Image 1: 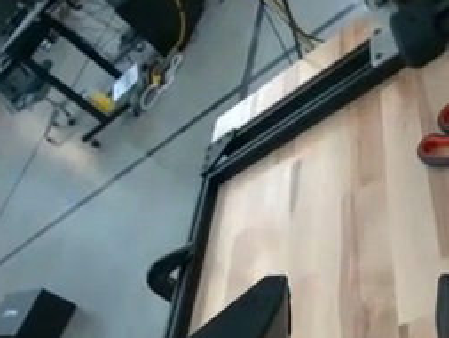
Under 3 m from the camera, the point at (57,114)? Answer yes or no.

no

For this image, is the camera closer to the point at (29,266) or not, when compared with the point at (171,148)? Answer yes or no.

no

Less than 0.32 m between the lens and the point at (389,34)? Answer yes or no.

no

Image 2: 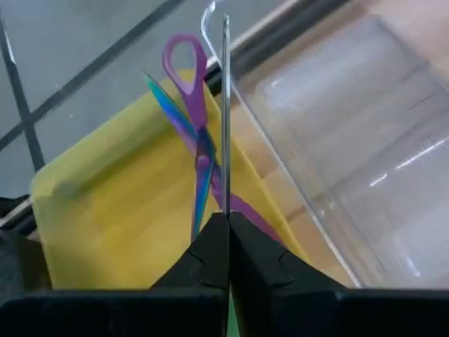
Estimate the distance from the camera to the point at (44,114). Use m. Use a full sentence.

In this image, the depth of the point at (44,114) is roughly 1.61 m.

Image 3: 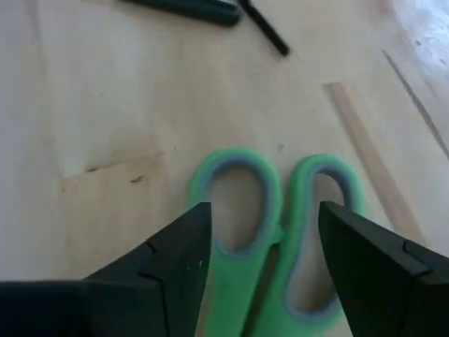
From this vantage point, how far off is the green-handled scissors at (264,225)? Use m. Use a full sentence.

In this image, the depth of the green-handled scissors at (264,225) is roughly 0.13 m.

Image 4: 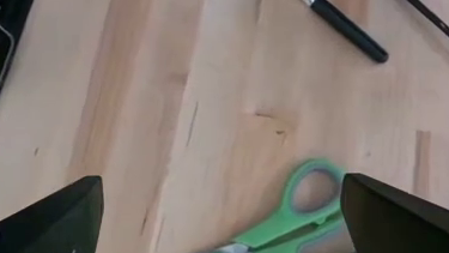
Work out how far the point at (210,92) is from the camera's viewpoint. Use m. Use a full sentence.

In camera coordinates, the point at (210,92) has a depth of 0.30 m.

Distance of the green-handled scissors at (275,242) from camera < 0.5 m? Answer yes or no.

yes

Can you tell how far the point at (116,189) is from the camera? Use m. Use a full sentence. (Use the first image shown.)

The point at (116,189) has a depth from the camera of 3.96 m.

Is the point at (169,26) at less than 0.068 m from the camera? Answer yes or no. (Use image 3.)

no

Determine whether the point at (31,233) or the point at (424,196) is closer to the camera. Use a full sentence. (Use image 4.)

Weighing the point at (31,233) against the point at (424,196) for camera distance, the nearer is the point at (31,233).

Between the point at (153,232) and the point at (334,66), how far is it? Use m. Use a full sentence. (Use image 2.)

In the real scene, the point at (334,66) and the point at (153,232) are separated by 0.22 m, point to point.

